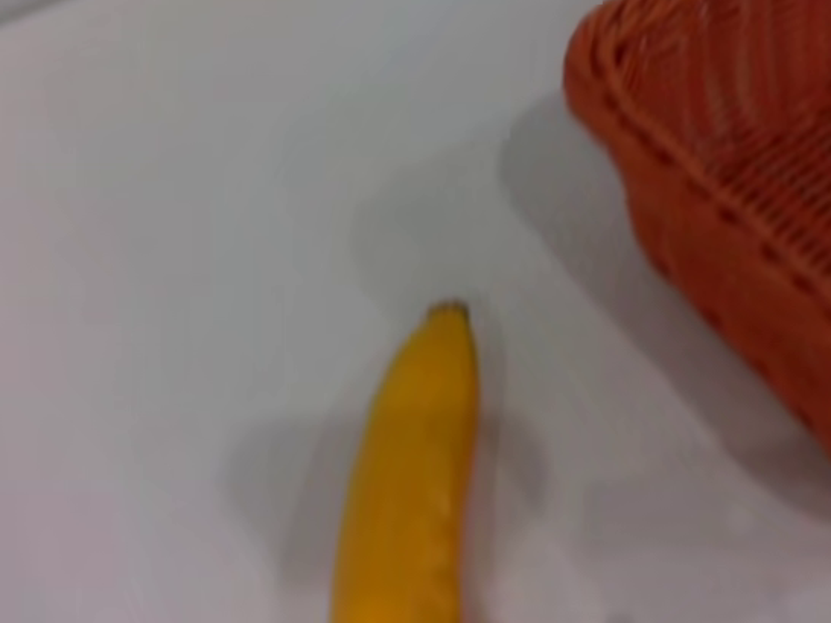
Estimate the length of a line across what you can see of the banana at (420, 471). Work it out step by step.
Actual size ≈ 3.7 cm
Opposite edges: (353, 466), (471, 475)
Size in pixels = √((471 − 353)² + (475 − 466)²) = 118 px
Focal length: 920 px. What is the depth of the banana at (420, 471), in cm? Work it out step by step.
Depth = focal length × actual size ÷ size in pixels = 920 × 3.7 ÷ 118 = 28.8 cm
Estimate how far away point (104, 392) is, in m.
0.338
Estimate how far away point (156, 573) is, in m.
0.306
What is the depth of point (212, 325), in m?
0.347
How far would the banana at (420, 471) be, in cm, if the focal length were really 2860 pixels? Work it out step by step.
Depth = focal length × actual size ÷ size in pixels = 2860 × 3.7 ÷ 118 = 89.7 cm
